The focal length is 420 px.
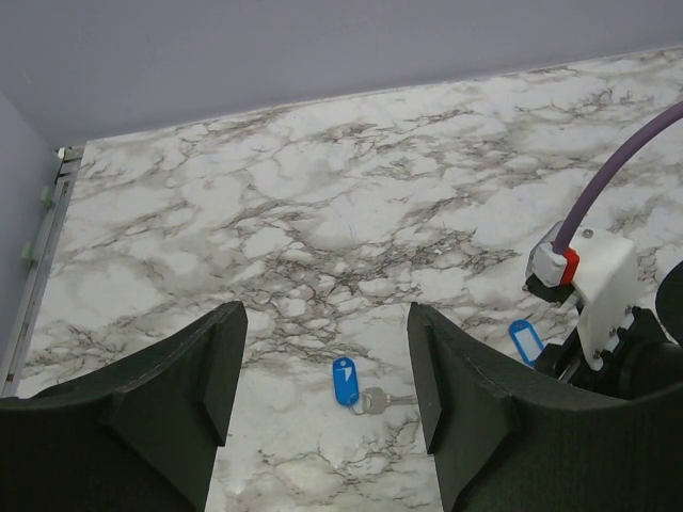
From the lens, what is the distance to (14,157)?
56.2 centimetres

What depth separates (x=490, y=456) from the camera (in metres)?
0.07

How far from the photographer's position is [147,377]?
8.0 cm

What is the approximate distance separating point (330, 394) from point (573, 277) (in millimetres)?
249

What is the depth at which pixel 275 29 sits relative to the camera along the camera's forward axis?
1.844 ft

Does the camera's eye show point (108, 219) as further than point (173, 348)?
Yes

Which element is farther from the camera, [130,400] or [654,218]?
[654,218]

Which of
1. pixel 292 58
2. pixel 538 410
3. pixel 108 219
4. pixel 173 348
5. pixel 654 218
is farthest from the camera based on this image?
pixel 292 58

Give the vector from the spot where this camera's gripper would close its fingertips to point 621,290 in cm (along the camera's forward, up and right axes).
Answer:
(9.0, 0.2, 16.6)

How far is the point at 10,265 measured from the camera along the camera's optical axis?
514 mm

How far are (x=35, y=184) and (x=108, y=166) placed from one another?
0.10 m

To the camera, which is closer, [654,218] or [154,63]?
[654,218]

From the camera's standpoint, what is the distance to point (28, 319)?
481 mm

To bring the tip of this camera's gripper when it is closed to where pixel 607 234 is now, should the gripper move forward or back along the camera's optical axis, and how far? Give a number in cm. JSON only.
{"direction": "forward", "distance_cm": 9.4}

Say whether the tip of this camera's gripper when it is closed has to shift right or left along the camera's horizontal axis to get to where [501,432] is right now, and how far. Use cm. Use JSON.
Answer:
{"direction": "right", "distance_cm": 3.2}

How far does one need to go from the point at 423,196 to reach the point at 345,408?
274 mm

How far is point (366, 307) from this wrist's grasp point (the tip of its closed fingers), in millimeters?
299

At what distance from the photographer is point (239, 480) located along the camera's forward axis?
1.187 ft

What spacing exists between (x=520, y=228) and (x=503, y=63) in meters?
0.32

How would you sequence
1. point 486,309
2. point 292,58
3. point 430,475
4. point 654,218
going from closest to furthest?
1. point 430,475
2. point 486,309
3. point 654,218
4. point 292,58

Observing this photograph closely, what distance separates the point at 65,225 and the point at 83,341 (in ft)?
0.60

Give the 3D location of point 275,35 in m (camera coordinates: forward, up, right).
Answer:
(0.569, 0.309, -0.095)

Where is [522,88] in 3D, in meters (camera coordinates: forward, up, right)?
(0.632, 0.264, 0.270)

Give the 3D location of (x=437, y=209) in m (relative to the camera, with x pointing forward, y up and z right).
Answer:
(0.512, 0.063, 0.113)

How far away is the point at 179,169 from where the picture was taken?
58.5cm

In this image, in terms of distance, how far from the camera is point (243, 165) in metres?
0.58

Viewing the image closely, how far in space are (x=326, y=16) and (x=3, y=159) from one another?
465mm
